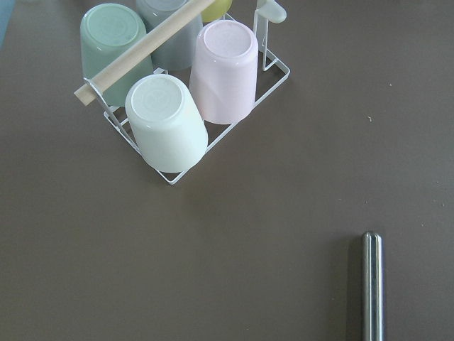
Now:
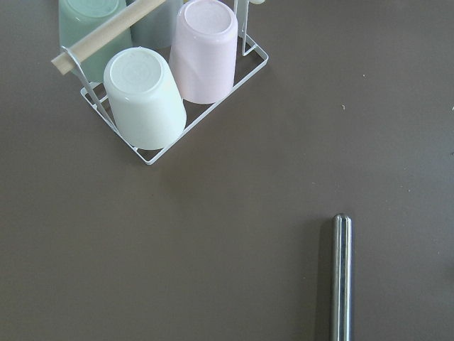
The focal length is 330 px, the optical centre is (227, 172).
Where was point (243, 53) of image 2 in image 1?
[264, 68]
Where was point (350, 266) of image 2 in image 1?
[382, 286]
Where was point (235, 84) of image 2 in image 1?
[256, 100]
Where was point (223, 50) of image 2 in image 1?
[244, 72]
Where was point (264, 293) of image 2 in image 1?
[292, 314]
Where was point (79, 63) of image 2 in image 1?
[100, 93]
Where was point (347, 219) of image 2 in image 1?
[377, 237]
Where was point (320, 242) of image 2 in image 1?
[348, 261]
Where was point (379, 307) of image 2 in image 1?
[414, 329]
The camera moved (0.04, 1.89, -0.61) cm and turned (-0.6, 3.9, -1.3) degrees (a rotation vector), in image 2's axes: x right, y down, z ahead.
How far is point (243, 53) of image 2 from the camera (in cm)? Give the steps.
In image 1: (264, 68)
Lens distortion: small
Without the rotation = (264, 68) rotated by (0.6, -3.9, 1.3) degrees = (244, 65)
Shift in y = 65 - 53 = 12 px
Pixels from centre = 65 - 172 = -107 px
Depth = (focal length * move down - pixels from centre * move ahead) / shift = (330 * 1.89 - (-107) * (-0.61)) / 12 = (623.7 - 65.27) / 12 = 558.43 / 12 = 46.5 cm
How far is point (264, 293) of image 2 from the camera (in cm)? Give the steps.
In image 1: (292, 314)
Lens distortion: small
Without the rotation = (292, 314) rotated by (0.6, -3.9, 1.3) degrees = (266, 310)
Shift in y = 310 - 293 = 17 px
Pixels from centre = 310 - 172 = 138 px
Depth = (focal length * move down - pixels from centre * move ahead) / shift = (330 * 1.89 - 138 * (-0.61)) / 17 = (623.7 - (-84.18)) / 17 = 707.88 / 17 = 41.6 cm
